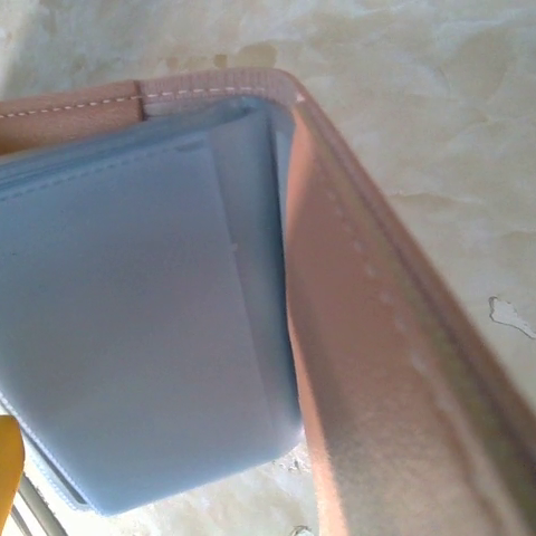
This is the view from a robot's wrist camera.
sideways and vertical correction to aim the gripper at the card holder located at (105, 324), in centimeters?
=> left 2.2 centimeters, up 2.6 centimeters
